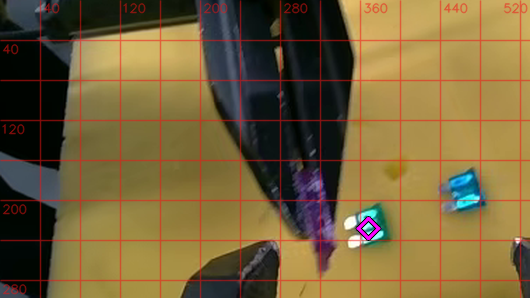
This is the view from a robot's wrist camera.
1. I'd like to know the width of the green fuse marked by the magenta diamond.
Roughly 1.7 centimetres.
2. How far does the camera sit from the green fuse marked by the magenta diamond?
Roughly 24.0 centimetres.
